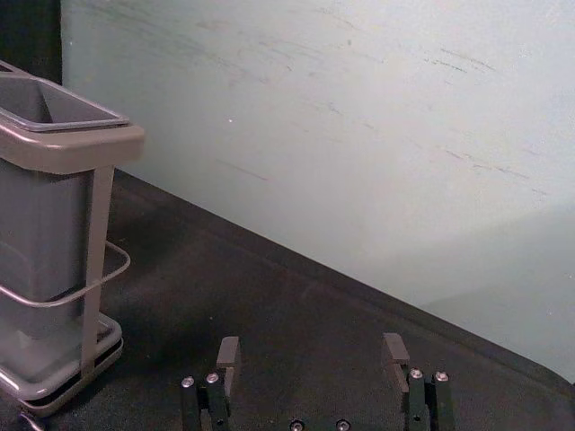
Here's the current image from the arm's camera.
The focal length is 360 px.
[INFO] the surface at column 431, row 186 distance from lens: 639 millimeters.
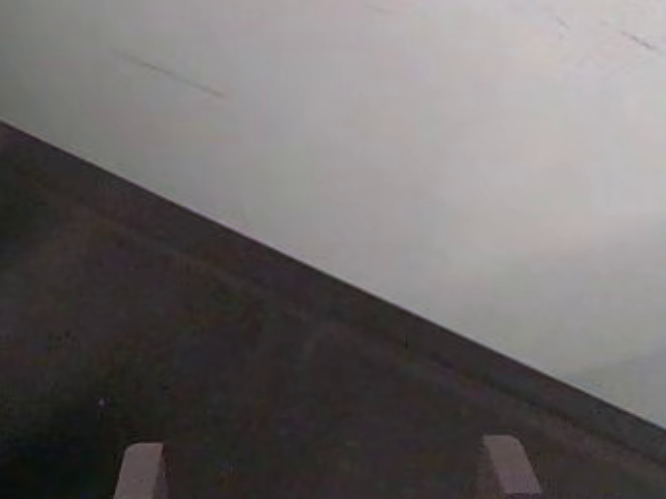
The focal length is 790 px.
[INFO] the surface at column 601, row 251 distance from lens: 703 millimeters.
